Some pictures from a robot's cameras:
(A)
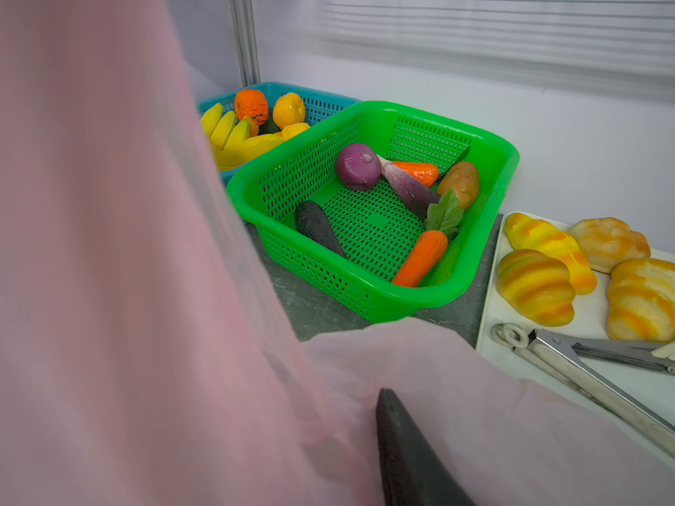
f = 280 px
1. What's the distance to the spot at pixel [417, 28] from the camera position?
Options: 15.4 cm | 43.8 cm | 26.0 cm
43.8 cm
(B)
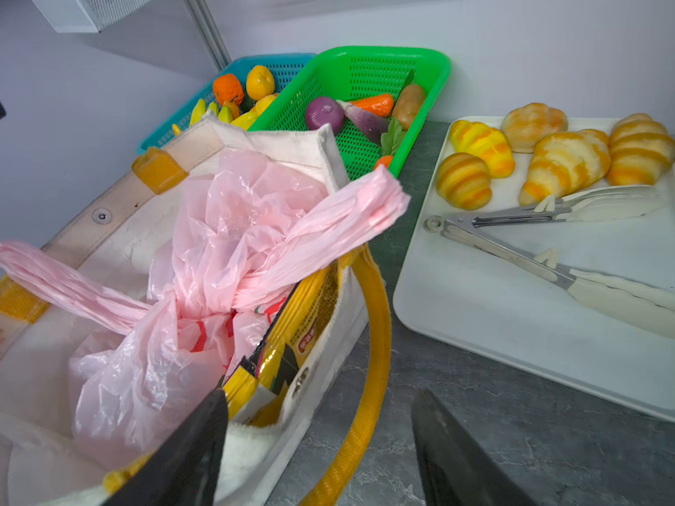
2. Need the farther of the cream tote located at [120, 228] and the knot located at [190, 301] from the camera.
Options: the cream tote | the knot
the cream tote
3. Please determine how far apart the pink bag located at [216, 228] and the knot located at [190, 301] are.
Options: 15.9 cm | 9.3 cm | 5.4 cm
5.4 cm
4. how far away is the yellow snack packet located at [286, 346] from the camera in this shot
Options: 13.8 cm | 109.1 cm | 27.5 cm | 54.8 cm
13.8 cm
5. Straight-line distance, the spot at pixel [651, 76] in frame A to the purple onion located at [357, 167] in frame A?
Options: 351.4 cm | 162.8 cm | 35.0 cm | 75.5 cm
35.0 cm
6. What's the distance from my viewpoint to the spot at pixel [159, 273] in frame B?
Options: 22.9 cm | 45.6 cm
22.9 cm
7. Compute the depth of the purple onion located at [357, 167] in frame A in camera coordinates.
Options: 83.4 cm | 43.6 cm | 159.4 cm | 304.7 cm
43.6 cm
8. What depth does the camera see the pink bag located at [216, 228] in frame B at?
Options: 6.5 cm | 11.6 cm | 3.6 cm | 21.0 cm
21.0 cm
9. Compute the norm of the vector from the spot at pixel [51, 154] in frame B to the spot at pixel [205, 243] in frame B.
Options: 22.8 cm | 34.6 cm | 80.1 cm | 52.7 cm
52.7 cm
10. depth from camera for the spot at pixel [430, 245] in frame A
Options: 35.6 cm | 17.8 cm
35.6 cm
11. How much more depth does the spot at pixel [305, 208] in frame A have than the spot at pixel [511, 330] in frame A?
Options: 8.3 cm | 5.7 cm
8.3 cm
